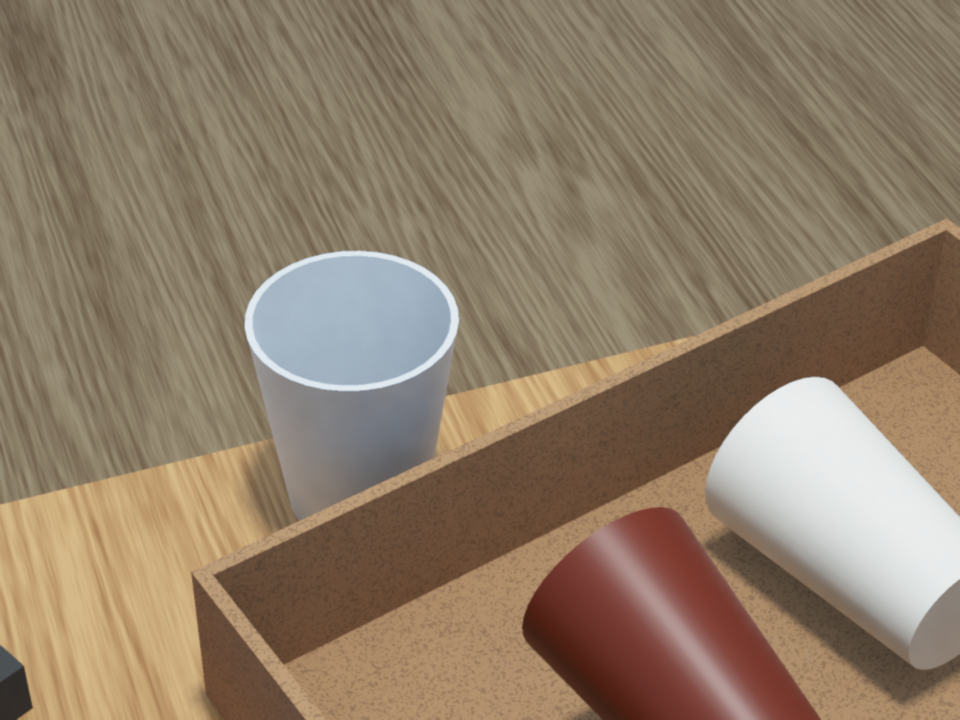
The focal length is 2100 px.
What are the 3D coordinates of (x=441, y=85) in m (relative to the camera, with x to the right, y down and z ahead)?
(-0.047, -0.332, 2.543)

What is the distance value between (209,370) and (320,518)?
4.398ft

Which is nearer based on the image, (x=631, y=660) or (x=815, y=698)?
(x=631, y=660)

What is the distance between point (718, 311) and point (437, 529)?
54.60 inches

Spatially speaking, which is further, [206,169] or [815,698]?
[206,169]

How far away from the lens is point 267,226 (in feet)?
7.665

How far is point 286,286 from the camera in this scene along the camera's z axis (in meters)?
0.907

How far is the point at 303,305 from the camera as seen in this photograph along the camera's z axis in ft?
3.014

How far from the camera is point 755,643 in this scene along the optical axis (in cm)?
75.3

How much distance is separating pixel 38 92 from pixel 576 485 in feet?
5.714

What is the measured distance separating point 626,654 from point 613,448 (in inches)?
7.29

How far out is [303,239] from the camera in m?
2.320

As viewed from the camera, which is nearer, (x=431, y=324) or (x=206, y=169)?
(x=431, y=324)

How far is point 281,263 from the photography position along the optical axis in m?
2.289

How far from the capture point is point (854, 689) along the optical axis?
86.7cm

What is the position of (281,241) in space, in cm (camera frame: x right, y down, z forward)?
(-21.9, -13.0, 231.7)

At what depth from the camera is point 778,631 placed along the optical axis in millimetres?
890

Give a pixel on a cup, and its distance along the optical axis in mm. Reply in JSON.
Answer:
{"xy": [348, 345], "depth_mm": 939}
